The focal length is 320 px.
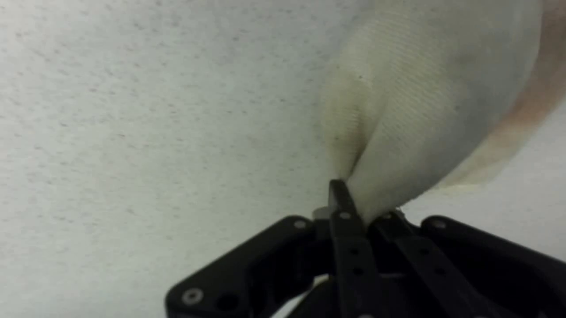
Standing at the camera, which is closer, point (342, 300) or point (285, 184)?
point (342, 300)

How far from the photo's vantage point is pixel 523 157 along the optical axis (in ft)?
0.867

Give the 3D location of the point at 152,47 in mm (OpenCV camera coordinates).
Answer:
(-72, -62, 178)

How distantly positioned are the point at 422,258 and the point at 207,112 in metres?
0.154

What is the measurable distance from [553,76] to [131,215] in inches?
12.29

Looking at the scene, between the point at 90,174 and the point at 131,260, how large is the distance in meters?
0.096

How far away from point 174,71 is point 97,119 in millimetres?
58

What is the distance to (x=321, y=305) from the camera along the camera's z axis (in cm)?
8.5

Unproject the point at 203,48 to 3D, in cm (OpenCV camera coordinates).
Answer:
(-4.5, -6.2, 18.2)

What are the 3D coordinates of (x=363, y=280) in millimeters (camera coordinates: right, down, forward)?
(21, 32, 85)

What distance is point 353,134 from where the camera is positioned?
0.187 metres

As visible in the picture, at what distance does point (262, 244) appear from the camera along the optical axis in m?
0.109

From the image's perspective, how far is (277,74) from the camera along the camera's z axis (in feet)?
0.647

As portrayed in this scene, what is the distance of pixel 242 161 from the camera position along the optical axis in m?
0.232

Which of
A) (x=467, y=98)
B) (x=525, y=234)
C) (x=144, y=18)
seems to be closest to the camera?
(x=467, y=98)

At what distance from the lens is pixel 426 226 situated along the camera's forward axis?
12.1cm

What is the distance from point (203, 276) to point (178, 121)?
13.4 cm

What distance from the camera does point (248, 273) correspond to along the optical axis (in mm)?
95

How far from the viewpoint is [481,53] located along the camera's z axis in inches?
5.46

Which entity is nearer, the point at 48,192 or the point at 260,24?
the point at 260,24

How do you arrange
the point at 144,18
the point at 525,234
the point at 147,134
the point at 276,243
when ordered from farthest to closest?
the point at 525,234 > the point at 147,134 > the point at 144,18 > the point at 276,243

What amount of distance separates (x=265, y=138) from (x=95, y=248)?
0.560 feet

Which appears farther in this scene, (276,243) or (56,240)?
(56,240)
